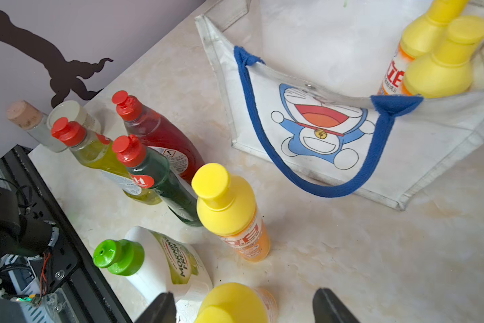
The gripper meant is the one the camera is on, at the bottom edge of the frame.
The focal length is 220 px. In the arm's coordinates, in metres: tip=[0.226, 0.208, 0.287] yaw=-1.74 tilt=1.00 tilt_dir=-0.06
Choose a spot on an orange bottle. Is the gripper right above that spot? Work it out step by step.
Orange bottle: at (245, 309)
Spot straight below the gripper: (263, 309)
Offset right in the image: about -0.012 m
Offset up in the image: about 0.000 m
Image right, in the arm's axes = (cos(yaw), sin(yaw)) = (cos(-1.74), sin(-1.74)) = (-0.168, -0.986)
Image up, in the arm's axes = (-sin(yaw), cos(yaw)) = (0.986, -0.168)
Move = offset right * image right + offset up * image up = -0.012 * (-0.168, -0.986) + 0.000 * (0.986, -0.168) = (0.002, 0.012) m
Goal = tip + move = (0.226, 0.208) + (0.002, 0.012) = (0.228, 0.220) m
Distance to move = sqrt(0.002^2 + 0.012^2) = 0.012 m
Lined up (within 0.02 m)? 0.012 < 0.02, so yes
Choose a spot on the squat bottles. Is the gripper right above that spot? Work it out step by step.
Squat bottles: at (153, 178)
Spot straight below the gripper: (263, 309)
Offset right in the image: about -0.134 m
Offset up in the image: about 0.131 m
Image right, in the arm's axes = (cos(yaw), sin(yaw)) = (cos(-1.74), sin(-1.74)) = (-0.168, -0.986)
Image up, in the arm's axes = (-sin(yaw), cos(yaw)) = (0.986, -0.168)
Move = offset right * image right + offset up * image up = -0.134 * (-0.168, -0.986) + 0.131 * (0.986, -0.168) = (0.152, 0.110) m
Goal = tip + move = (0.226, 0.208) + (0.152, 0.110) = (0.378, 0.318) m
Distance to move = sqrt(0.152^2 + 0.110^2) = 0.188 m
Lined up (within 0.02 m)? 0.188 >= 0.02, so no
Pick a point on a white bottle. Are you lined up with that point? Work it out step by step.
White bottle: at (171, 261)
Spot straight below the gripper: (263, 309)
Offset right in the image: about -0.116 m
Offset up in the image: about 0.048 m
Image right, in the arm's axes = (cos(yaw), sin(yaw)) = (cos(-1.74), sin(-1.74)) = (-0.168, -0.986)
Image up, in the arm's axes = (-sin(yaw), cos(yaw)) = (0.986, -0.168)
Move = offset right * image right + offset up * image up = -0.116 * (-0.168, -0.986) + 0.048 * (0.986, -0.168) = (0.067, 0.106) m
Goal = tip + move = (0.226, 0.208) + (0.067, 0.106) = (0.293, 0.314) m
Distance to move = sqrt(0.067^2 + 0.106^2) = 0.125 m
Lined up (within 0.02 m)? 0.125 >= 0.02, so no
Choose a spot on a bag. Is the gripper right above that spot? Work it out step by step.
Bag: at (411, 163)
Spot straight below the gripper: (263, 309)
Offset right in the image: about 0.185 m
Offset up in the image: about 0.154 m
Image right, in the arm's axes = (cos(yaw), sin(yaw)) = (cos(-1.74), sin(-1.74)) = (-0.168, -0.986)
Image up, in the arm's axes = (-sin(yaw), cos(yaw)) = (0.986, -0.168)
Move = offset right * image right + offset up * image up = 0.185 * (-0.168, -0.986) + 0.154 * (0.986, -0.168) = (0.121, -0.208) m
Goal = tip + move = (0.226, 0.208) + (0.121, -0.208) = (0.347, 0.000) m
Distance to move = sqrt(0.121^2 + (-0.208)^2) = 0.241 m
Lined up (within 0.02 m)? 0.241 >= 0.02, so no
